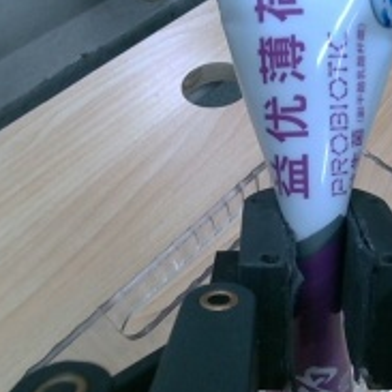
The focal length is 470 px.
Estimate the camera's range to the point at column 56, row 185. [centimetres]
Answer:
29.8
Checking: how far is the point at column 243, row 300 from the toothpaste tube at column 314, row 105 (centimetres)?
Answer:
3.5
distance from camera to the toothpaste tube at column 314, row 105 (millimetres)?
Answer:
78
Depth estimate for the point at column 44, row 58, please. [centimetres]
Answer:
143.5
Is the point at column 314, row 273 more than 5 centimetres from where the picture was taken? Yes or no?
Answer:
yes
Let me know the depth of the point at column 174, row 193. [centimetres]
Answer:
27.9
